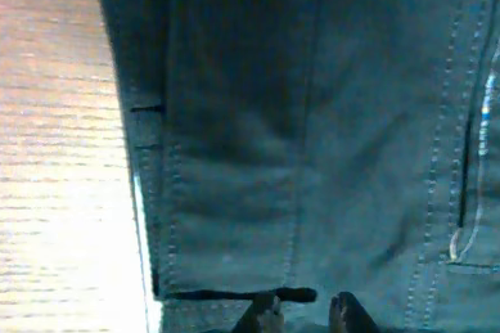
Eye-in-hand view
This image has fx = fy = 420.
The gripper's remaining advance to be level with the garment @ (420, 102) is 7.5 centimeters.
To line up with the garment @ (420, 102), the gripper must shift right.
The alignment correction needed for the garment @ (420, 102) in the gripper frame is 4.2 centimeters right and 2.7 centimeters up.
